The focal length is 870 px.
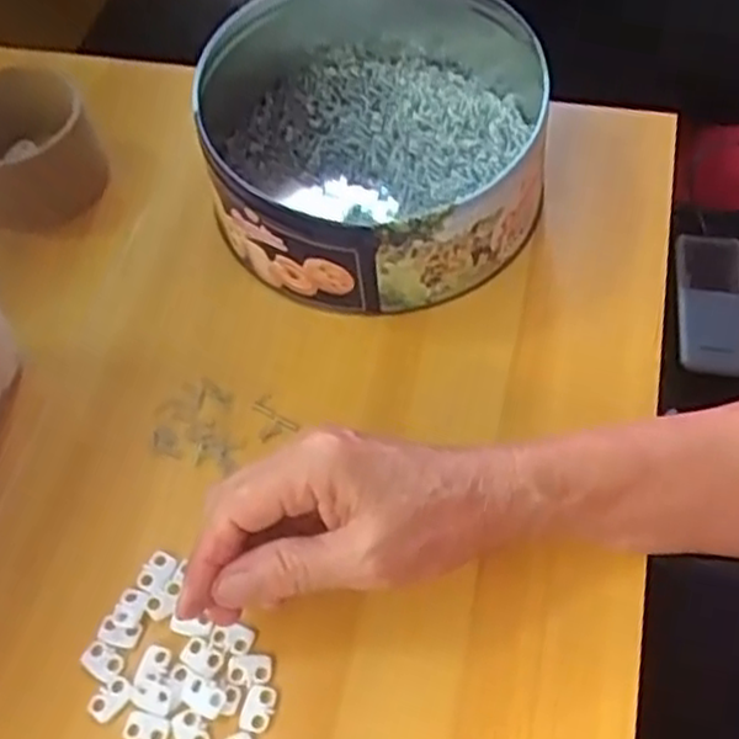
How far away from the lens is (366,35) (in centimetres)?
55.6

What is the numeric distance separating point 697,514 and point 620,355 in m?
0.109

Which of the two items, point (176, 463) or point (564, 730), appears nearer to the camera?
point (564, 730)

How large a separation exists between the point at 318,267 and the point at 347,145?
11.5 centimetres

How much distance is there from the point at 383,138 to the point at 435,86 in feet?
0.178

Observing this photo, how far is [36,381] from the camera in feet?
1.472

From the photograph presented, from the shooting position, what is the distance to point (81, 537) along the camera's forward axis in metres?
0.405

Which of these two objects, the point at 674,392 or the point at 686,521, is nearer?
the point at 686,521

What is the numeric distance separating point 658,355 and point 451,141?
17.8 centimetres

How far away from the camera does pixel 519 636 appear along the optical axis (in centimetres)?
35.7

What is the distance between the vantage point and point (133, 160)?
1.765 feet

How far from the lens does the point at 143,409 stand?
1.450ft

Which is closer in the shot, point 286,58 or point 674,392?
point 286,58

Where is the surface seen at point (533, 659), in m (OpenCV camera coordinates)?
(0.068, 0.120, 0.354)

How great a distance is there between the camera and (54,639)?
379 millimetres

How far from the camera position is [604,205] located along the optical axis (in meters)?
0.533

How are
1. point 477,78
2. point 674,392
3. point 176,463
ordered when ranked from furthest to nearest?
point 674,392 > point 477,78 > point 176,463

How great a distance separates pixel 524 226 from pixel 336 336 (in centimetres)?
11.7

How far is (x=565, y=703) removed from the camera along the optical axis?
0.348 m

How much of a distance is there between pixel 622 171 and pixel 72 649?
1.322ft

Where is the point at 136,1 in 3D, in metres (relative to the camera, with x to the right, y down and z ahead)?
(-0.283, -0.447, 1.099)

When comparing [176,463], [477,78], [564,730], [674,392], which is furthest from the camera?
[674,392]

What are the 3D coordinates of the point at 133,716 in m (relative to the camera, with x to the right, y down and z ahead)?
(-0.097, 0.143, 0.358)
